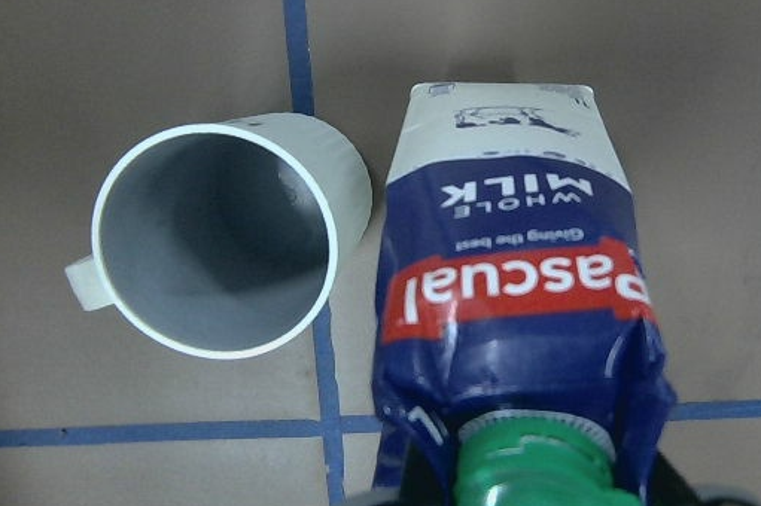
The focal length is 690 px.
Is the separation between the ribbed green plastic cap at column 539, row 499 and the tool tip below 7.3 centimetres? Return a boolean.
True
